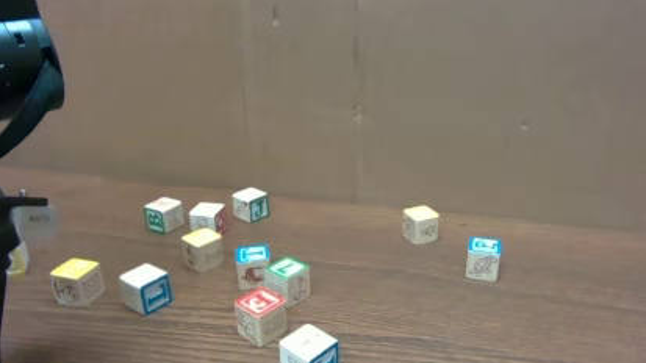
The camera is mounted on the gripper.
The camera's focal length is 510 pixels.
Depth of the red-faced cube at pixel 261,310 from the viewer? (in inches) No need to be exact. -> 15 inches.
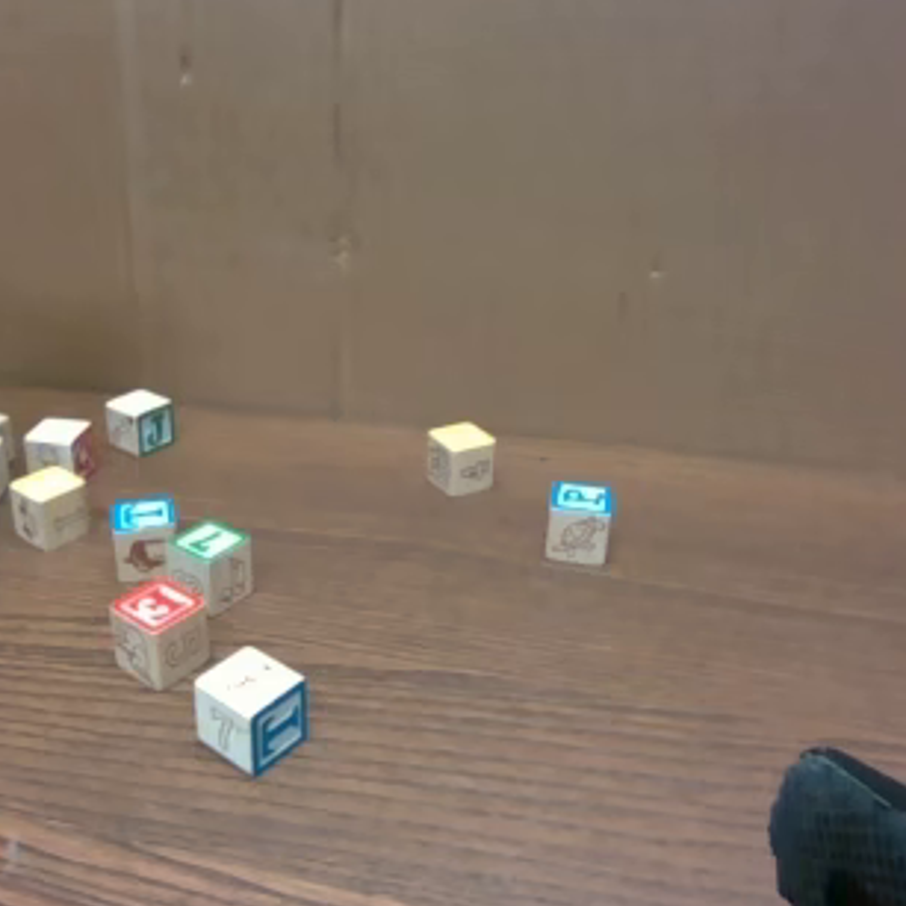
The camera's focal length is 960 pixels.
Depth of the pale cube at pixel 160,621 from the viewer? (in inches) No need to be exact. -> 15 inches.
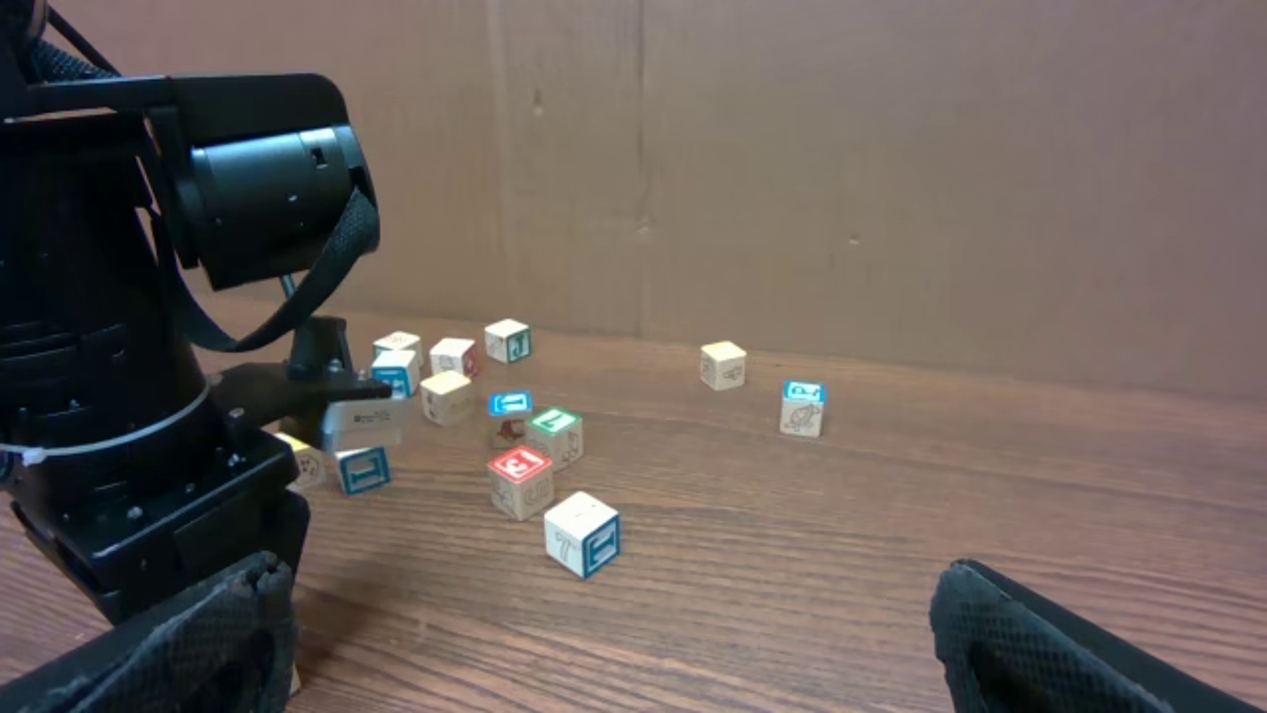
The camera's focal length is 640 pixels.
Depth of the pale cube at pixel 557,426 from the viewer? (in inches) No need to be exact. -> 17 inches.
